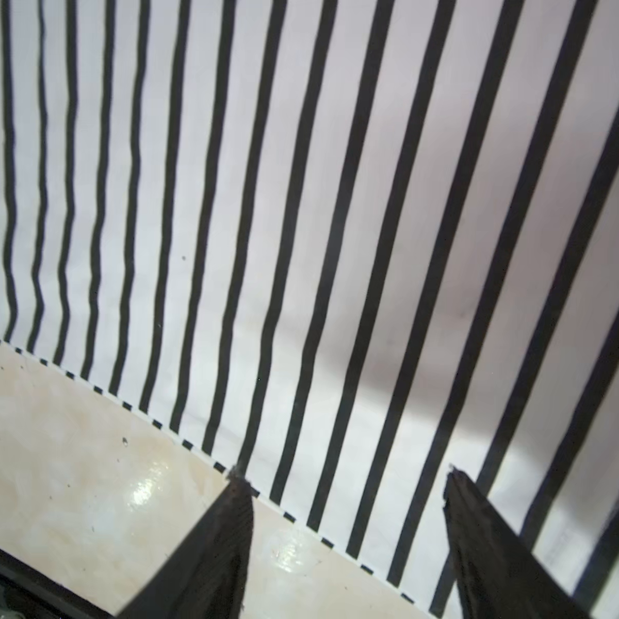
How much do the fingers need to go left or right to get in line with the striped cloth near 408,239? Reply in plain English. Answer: It comes to 0.022 metres to the right.
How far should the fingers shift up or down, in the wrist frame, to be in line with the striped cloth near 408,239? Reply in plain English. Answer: 0.050 metres up in the tool frame.
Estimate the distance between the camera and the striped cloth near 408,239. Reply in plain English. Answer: That's 0.118 metres.
